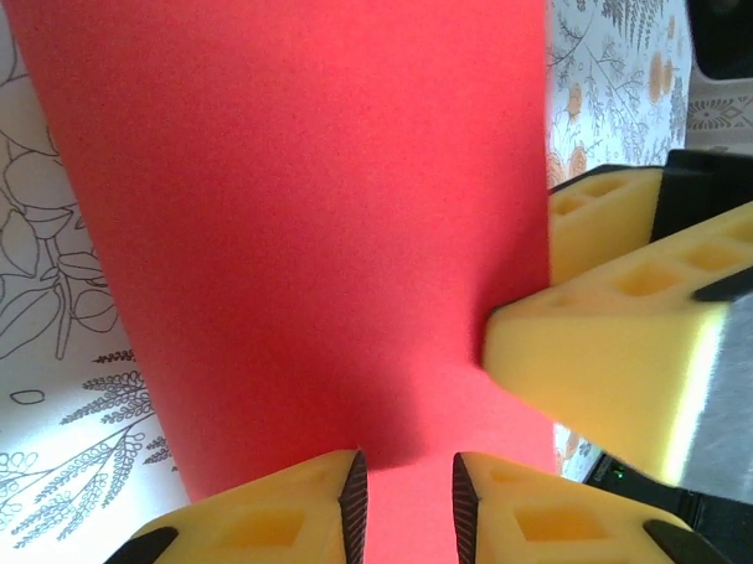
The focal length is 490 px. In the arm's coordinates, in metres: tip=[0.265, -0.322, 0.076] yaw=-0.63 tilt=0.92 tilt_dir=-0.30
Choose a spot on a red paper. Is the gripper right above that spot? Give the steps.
Red paper: at (307, 176)
Where the gripper would land: (406, 470)
Gap right in the picture ≈ -0.019 m
Gap up in the picture ≈ 0.055 m
Picture right, in the arm's axes = (cos(yaw), sin(yaw)) = (cos(-0.63), sin(-0.63)) = (0.808, -0.589)
Picture up, in the arm's axes = (-sin(yaw), cos(yaw)) = (0.589, 0.808)
Move = gap right × picture right + gap up × picture up = -0.019 × (0.808, -0.589) + 0.055 × (0.589, 0.808) = (0.017, 0.056) m
Target = tip + move = (0.265, -0.322) + (0.017, 0.056) = (0.282, -0.266) m
Distance to move = √(0.017² + 0.056²) = 0.059 m
Lined up (within 0.02 m)? 0.059 ≥ 0.02, so no
